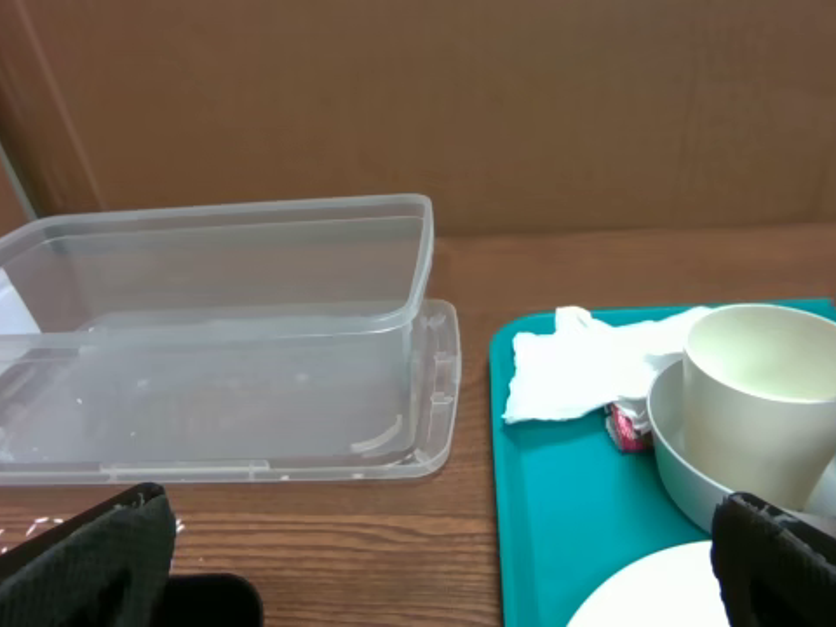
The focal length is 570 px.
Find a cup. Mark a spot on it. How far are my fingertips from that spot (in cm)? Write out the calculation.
Where the fingertips would meet: at (441, 515), depth ≈ 9.5 cm
Cup: at (779, 366), depth ≈ 26.6 cm
Forward = object depth - fingertip depth = 26.6 - 9.5 = 17.1 cm
Right of the fingertips ≈ 15.8 cm
Down from the fingertips ≈ -0.9 cm
Total distance = √(forward² + right² + down²) = √(17.1² + 15.8² + (-0.9)²) = 23.3 cm
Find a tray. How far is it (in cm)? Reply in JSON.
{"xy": [589, 514], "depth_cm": 28.8}
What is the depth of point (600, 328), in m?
0.402
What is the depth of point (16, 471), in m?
0.339
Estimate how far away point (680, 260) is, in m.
0.530
